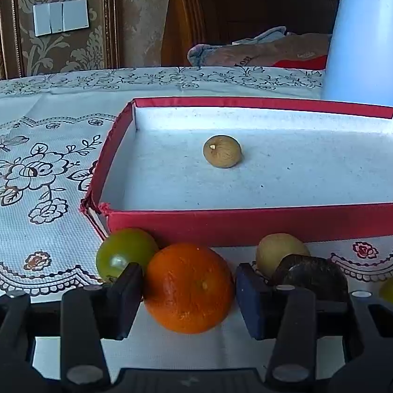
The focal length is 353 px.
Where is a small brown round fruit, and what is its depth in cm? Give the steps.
Location: (223, 152)
Endpoints: (203, 151), (242, 151)
Span in the image = 242 - 203 = 39 px
Actual span: about 3.3 cm
Distance = focal length * actual span / span in the image = 353 * 3.3 / 39 = 29.9 cm
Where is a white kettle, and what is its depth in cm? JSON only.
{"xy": [385, 30], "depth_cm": 36.0}
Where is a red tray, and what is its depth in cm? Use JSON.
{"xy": [286, 220], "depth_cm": 20.2}
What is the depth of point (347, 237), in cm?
22.0
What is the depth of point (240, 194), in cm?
26.9
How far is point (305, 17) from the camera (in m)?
1.82
